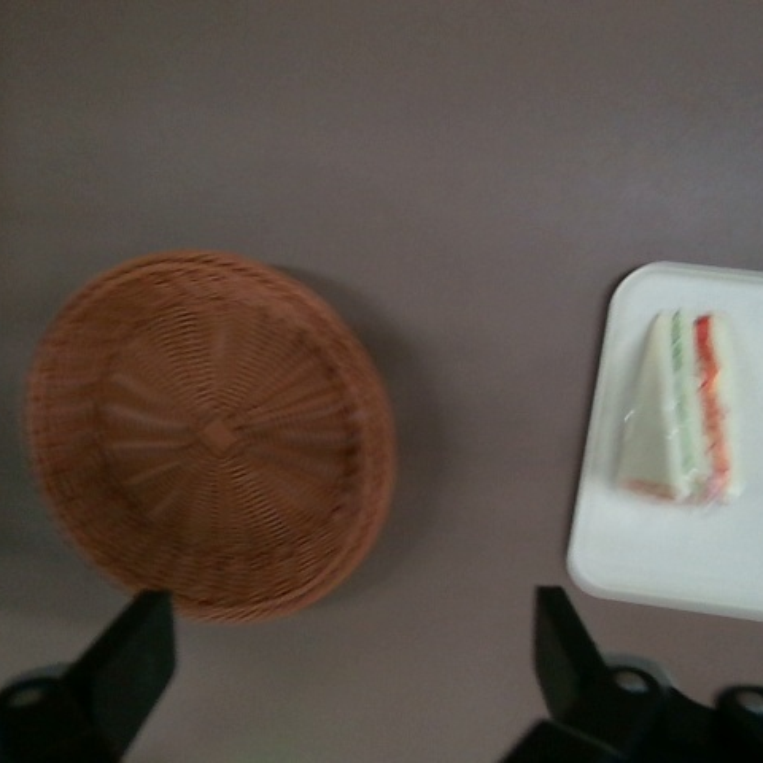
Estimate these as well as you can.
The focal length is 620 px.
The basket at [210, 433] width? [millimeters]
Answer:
292
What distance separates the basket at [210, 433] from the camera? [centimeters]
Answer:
50
